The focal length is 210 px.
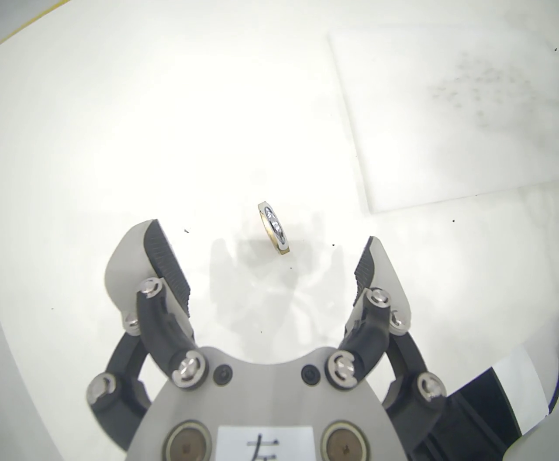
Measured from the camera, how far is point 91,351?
18.7cm

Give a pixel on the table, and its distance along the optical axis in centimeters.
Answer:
(131, 131), 20.1 centimeters

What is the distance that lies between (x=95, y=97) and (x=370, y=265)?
0.984 ft

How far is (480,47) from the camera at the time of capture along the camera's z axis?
206 millimetres

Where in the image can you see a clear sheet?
(436, 131)

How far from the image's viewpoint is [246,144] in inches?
7.85

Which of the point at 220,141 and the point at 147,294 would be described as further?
the point at 220,141

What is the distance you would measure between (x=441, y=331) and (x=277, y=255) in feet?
0.564

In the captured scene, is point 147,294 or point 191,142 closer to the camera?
point 147,294

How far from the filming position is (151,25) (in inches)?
8.30

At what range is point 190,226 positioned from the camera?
0.194m

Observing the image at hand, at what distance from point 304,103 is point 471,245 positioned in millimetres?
214

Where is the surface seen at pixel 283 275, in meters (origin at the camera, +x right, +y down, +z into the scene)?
(0.011, 0.041, 0.192)

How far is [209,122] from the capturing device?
20.1 centimetres

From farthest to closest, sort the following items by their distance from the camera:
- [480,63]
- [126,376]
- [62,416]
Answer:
[480,63]
[62,416]
[126,376]

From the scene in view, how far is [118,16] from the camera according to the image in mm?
212

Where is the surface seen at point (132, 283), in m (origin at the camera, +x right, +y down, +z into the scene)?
(-0.056, 0.022, 0.082)

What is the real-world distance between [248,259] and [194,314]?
2.79 inches

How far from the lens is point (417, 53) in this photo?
20.5cm

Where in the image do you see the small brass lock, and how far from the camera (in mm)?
[274,227], 133 mm
